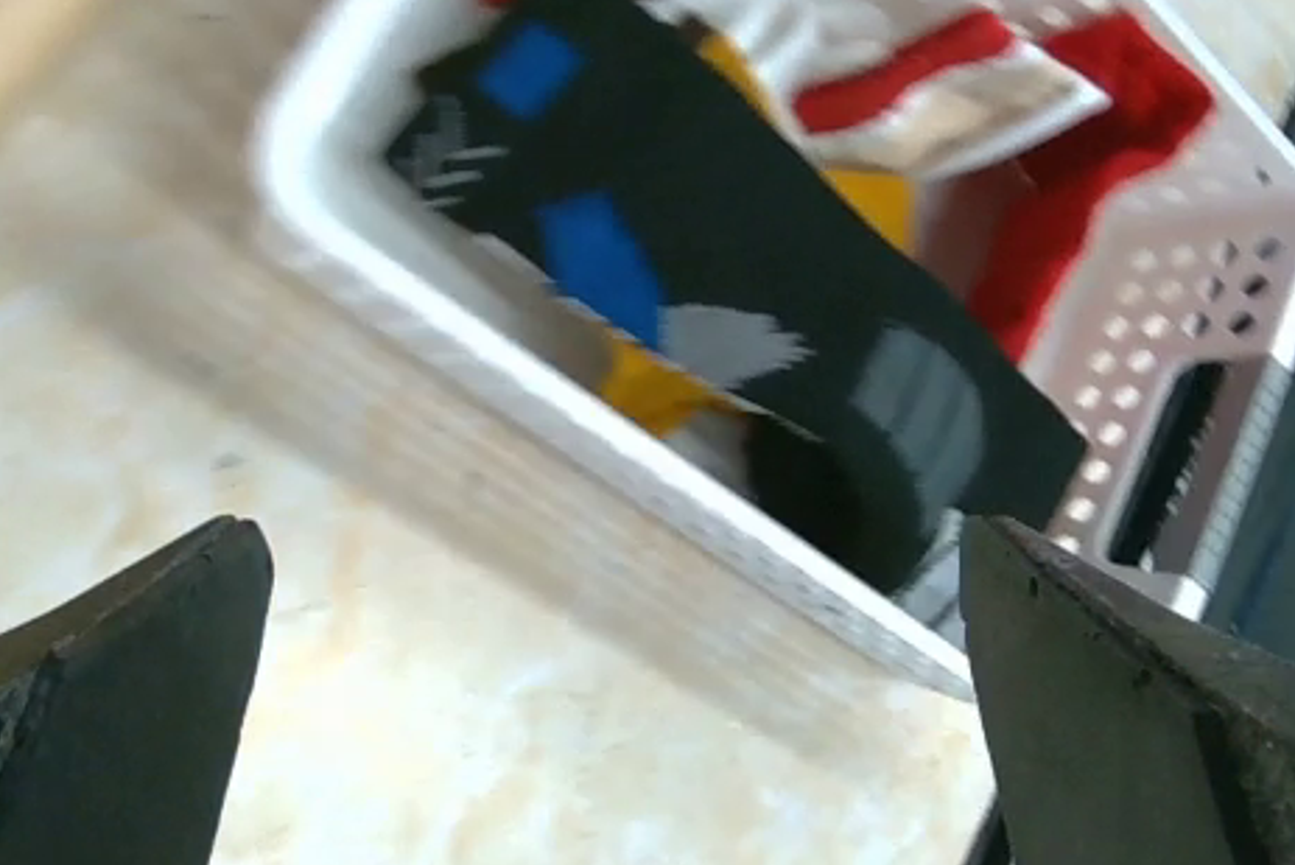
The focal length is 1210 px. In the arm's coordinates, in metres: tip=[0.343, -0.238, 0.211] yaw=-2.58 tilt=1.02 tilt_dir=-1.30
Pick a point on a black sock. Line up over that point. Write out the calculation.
Black sock: pixel (585, 144)
Going straight down, the gripper lands at: (307, 521)
Offset right in the picture: about 0.060 m
Offset up in the picture: about 0.098 m
Picture right, in the arm's axes = (cos(yaw), sin(yaw)) = (cos(-2.58), sin(-2.58)) = (-0.846, -0.533)
Picture up, in the arm's axes = (-sin(yaw), cos(yaw)) = (0.533, -0.846)
Move = offset right * picture right + offset up * picture up = 0.060 * (-0.846, -0.533) + 0.098 * (0.533, -0.846) = (0.001, -0.115) m
Goal = tip + move = (0.343, -0.238) + (0.001, -0.115) = (0.344, -0.353) m
Length of the move = sqrt(0.001^2 + (-0.115)^2) = 0.115 m
Lined up to begin with (within 0.02 m)? 0.115 >= 0.02, so no
